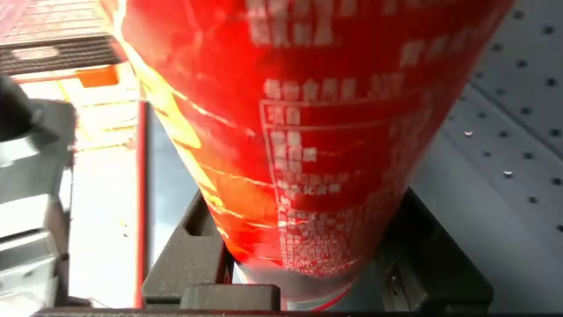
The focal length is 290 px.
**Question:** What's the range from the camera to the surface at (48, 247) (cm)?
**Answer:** 33.6 cm

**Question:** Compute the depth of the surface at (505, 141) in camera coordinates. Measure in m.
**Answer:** 0.244 m

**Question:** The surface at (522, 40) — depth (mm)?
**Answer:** 219 mm

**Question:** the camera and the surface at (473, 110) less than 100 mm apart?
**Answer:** No

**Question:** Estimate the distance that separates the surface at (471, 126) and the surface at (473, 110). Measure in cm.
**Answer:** 1.5 cm

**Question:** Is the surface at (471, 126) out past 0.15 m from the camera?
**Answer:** Yes

